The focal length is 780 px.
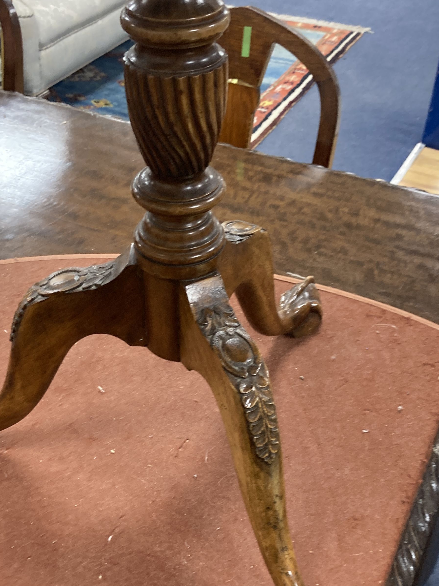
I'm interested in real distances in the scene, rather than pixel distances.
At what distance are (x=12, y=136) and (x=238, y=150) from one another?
1.10ft

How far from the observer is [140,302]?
63 centimetres

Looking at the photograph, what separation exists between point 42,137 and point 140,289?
612mm

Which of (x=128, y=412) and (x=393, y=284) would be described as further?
(x=393, y=284)

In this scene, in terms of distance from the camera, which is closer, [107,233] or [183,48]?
[183,48]

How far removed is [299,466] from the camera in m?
0.68

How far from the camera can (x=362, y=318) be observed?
33.3 inches

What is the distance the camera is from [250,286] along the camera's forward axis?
0.73m

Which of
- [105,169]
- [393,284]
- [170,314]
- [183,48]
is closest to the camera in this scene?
[183,48]

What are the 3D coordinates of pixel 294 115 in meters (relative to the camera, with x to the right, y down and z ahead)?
(0.26, -0.63, 2.82)

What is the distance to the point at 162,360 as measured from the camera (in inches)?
32.0

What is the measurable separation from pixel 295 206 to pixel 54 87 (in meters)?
2.26

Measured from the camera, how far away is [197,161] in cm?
56

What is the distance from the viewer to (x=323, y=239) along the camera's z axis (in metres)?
0.96

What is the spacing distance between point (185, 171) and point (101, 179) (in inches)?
20.4

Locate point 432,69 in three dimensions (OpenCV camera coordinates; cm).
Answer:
(87, -91, 327)

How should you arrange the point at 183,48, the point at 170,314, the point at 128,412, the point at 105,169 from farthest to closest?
the point at 105,169 > the point at 128,412 > the point at 170,314 > the point at 183,48

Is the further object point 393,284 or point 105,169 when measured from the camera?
point 105,169

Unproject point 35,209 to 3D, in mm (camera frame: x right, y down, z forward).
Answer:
(-236, -107, 1002)

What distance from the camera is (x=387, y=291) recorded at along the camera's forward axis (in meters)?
0.88

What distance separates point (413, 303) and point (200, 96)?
43cm

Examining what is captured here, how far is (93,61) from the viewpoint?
3197 mm

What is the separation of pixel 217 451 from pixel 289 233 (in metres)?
0.36
